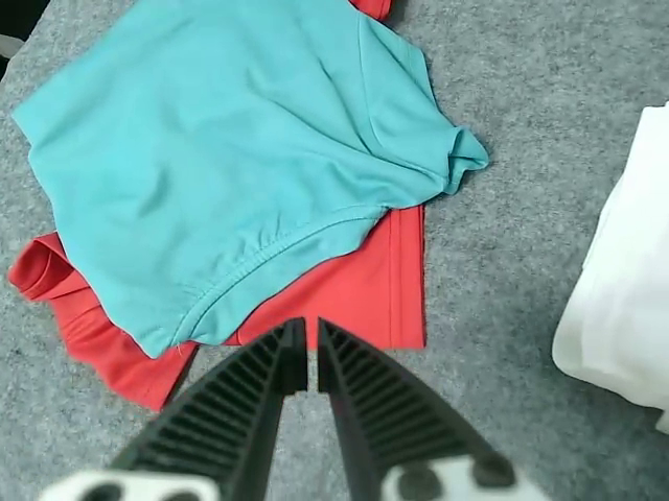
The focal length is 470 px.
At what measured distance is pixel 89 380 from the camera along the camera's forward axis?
0.962ft

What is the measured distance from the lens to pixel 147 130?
0.982 feet

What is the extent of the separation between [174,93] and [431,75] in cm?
16.4

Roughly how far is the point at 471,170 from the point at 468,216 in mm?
28

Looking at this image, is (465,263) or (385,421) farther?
(465,263)

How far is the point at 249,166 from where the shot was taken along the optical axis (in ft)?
0.952

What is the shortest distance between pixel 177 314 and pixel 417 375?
131 millimetres

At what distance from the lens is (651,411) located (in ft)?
0.719

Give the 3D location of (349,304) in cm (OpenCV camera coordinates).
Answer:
(1.0, 3.0, 26.4)

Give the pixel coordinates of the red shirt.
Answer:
[345,304]

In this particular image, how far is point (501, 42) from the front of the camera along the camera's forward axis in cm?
29.3

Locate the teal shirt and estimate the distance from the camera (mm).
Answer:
[229, 157], 292 mm

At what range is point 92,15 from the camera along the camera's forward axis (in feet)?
1.284

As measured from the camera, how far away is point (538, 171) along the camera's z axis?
263 mm

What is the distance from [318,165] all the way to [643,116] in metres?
0.181

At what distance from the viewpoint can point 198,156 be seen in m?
0.291

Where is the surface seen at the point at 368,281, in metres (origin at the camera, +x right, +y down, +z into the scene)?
(0.020, 0.017, 0.265)

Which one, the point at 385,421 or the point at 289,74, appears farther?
the point at 289,74
